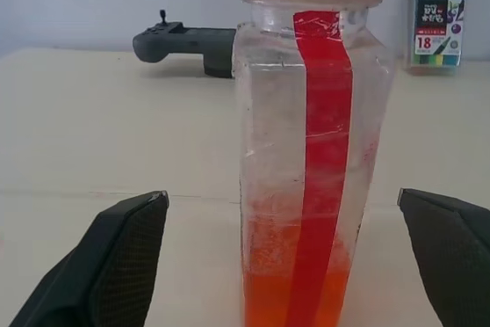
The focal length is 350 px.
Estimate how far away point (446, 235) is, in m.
0.079
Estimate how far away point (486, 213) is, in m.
0.075
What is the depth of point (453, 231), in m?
0.076
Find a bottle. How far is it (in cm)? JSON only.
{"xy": [314, 75], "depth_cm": 8.9}
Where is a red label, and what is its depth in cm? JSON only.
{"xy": [316, 28], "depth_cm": 9.2}
